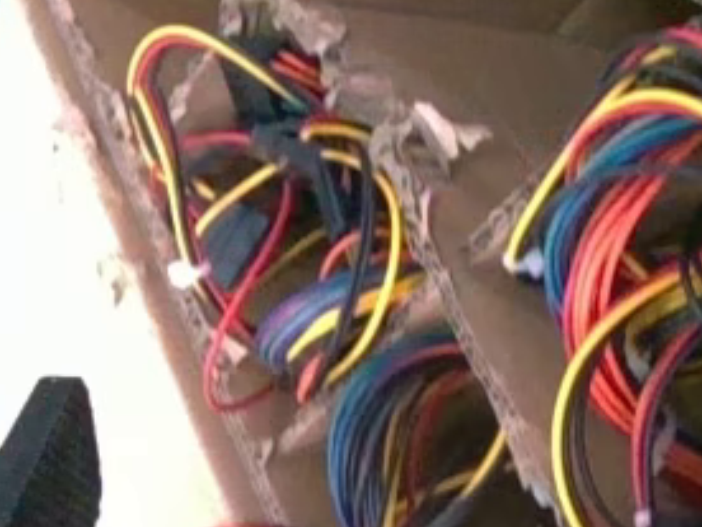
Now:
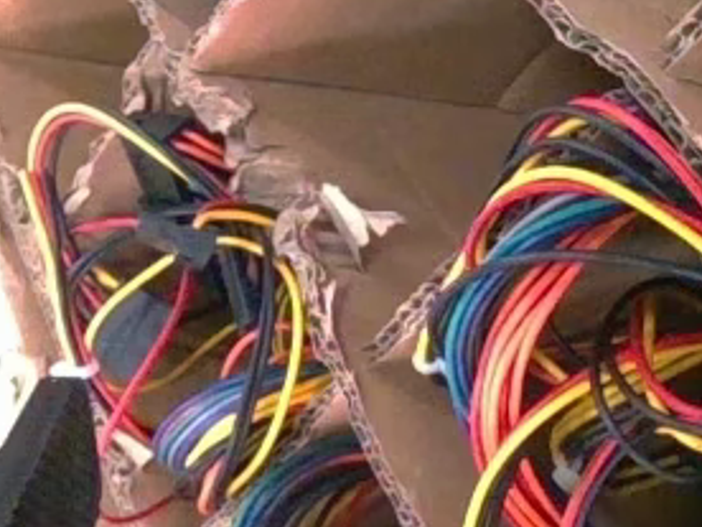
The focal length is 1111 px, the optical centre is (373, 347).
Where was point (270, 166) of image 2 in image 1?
[364, 86]
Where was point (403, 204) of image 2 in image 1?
[486, 121]
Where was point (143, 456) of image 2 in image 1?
[239, 355]
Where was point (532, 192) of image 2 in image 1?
[626, 112]
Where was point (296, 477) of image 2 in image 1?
[391, 367]
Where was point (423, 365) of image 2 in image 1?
[512, 265]
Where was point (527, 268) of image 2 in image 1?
[617, 179]
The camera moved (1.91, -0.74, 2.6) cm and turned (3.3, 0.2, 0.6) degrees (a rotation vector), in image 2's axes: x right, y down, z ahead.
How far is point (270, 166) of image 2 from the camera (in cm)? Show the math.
Same point in image 1: (364, 86)
Lens distortion: small
Without the rotation = (364, 86) rotated by (-3.3, -0.2, -0.6) degrees = (358, 153)
Disparity in x = 358 - 270 = 88 px
Pixels from centre = 358 - 373 = -15 px
Depth = (focal length * move right - pixels from centre * move ahead) / disparity = (1111 * 1.91 - (-15) * 2.6) / 88 = (2122.01 - (-39)) / 88 = 2161.01 / 88 = 24.6 cm
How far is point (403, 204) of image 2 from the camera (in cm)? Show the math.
Same point in image 1: (486, 121)
Lens distortion: small
Without the rotation = (486, 121) rotated by (-3.3, -0.2, -0.6) degrees = (479, 186)
Disparity in x = 479 - 403 = 76 px
Pixels from centre = 479 - 373 = 106 px
Depth = (focal length * move right - pixels from centre * move ahead) / disparity = (1111 * 1.91 - 106 * 2.6) / 76 = (2122.01 - 275.6) / 76 = 1846.41 / 76 = 24.3 cm
